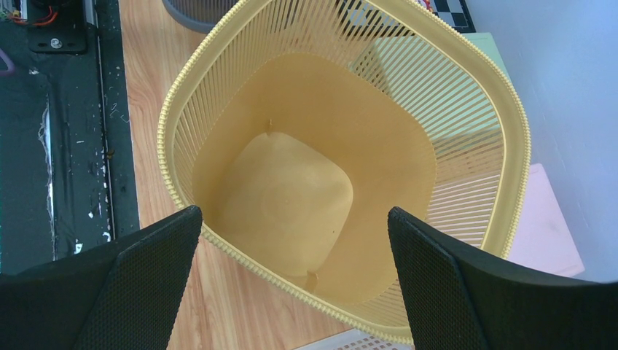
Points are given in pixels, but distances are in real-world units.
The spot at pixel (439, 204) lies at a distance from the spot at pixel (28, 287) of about 323 millimeters.
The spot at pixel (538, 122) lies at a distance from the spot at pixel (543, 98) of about 46 millimeters.
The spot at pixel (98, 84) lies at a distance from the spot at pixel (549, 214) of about 750 millimeters.
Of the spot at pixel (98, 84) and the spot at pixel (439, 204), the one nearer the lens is the spot at pixel (439, 204).
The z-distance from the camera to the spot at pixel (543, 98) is 578 millimeters.
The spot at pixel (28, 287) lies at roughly 58 millimeters from the camera.
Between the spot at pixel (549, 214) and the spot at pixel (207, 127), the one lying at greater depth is the spot at pixel (549, 214).
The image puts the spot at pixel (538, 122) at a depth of 590 millimeters.
